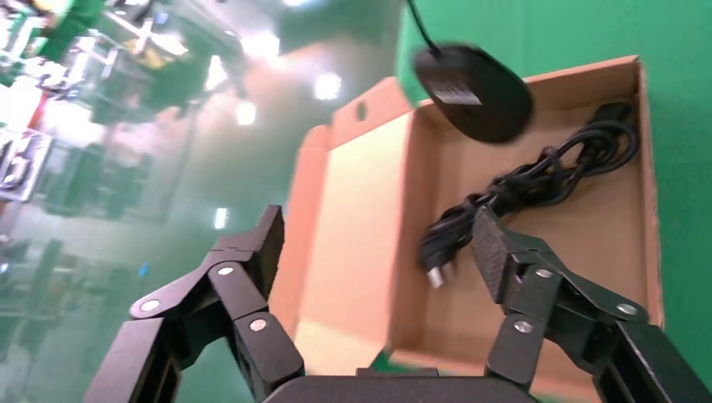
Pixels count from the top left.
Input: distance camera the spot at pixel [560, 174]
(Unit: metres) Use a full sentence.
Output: From where the picture was taken, the spot at pixel [560, 174] is about 0.282 metres away.
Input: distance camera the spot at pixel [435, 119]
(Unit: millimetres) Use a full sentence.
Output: The spot at pixel [435, 119] sits 360 millimetres from the camera.
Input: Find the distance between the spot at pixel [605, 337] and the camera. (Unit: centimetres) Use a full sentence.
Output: Looking through the camera, the spot at pixel [605, 337] is about 9.7 centimetres away.
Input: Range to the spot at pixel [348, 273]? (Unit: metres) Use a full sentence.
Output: The camera sees the spot at pixel [348, 273] at a depth of 0.366 metres.
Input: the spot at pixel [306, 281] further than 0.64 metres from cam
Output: No.
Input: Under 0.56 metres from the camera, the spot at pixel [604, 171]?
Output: Yes.
